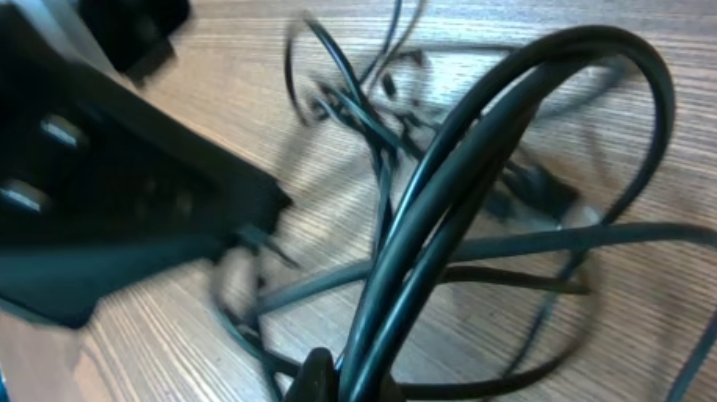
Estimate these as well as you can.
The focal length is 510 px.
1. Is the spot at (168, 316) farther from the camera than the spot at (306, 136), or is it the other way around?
spot at (168, 316)
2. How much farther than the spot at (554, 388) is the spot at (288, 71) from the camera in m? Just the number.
0.145
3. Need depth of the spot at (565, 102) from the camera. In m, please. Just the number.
0.221
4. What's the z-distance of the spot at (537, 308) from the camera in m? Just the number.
0.218
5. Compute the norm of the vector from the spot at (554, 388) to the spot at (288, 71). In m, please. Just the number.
0.257
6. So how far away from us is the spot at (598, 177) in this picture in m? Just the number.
0.208
